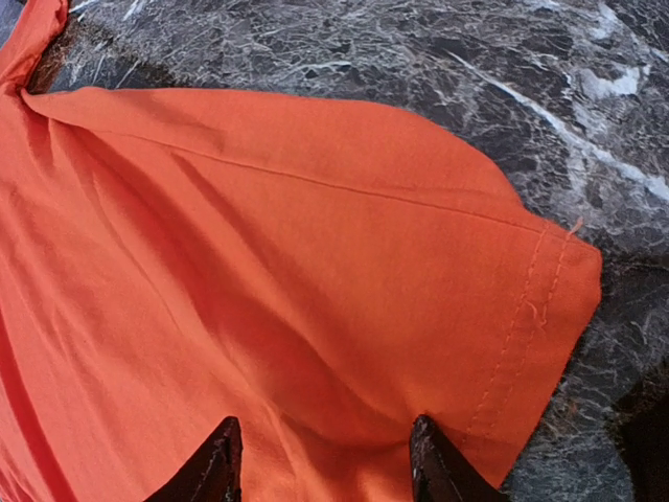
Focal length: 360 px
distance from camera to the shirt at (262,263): 11.2 cm
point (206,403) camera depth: 11.9 cm
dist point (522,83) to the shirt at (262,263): 10.0 cm
